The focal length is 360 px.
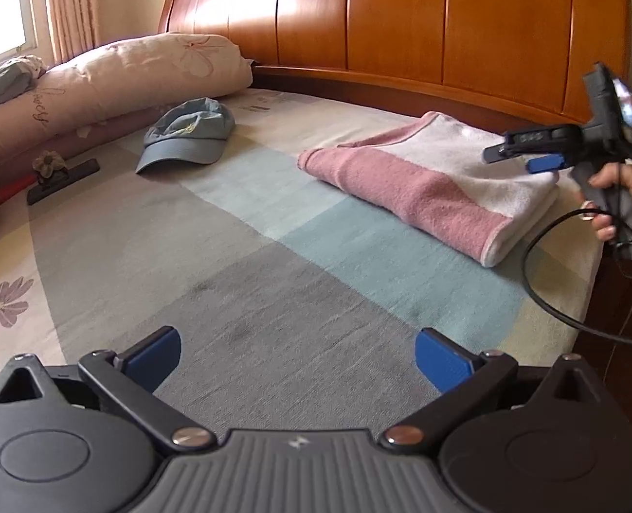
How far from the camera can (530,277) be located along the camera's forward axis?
0.306 metres

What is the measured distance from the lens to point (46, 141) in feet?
1.961

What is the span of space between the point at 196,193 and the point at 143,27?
2084 millimetres

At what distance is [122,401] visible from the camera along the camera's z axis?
69mm

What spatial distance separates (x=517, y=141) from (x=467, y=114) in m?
0.387

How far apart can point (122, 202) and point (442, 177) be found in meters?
0.431

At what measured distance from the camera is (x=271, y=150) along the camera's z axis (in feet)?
1.906

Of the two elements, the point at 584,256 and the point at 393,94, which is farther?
the point at 393,94

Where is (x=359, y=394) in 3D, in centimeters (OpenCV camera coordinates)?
(3.0, 9.4, 23.4)

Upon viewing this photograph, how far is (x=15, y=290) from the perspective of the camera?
32.7cm

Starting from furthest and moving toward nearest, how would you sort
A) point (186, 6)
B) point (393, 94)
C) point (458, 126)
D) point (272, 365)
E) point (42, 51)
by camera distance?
point (42, 51)
point (186, 6)
point (393, 94)
point (458, 126)
point (272, 365)

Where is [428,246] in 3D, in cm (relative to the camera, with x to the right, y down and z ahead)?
(11.3, -1.0, 35.2)

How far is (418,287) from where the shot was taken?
310 millimetres

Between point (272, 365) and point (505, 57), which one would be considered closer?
point (272, 365)

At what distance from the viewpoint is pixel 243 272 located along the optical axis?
34.0 cm

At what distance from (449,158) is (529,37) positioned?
0.370 m

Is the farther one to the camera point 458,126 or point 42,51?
point 42,51

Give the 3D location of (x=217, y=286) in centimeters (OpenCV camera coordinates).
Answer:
(-9.1, 2.8, 32.4)

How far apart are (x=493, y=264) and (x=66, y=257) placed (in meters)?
0.477

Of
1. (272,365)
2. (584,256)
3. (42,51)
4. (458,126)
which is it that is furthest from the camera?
(42,51)

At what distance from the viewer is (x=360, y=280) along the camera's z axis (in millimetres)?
322

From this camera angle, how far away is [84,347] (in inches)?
10.44

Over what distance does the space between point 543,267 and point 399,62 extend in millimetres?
576
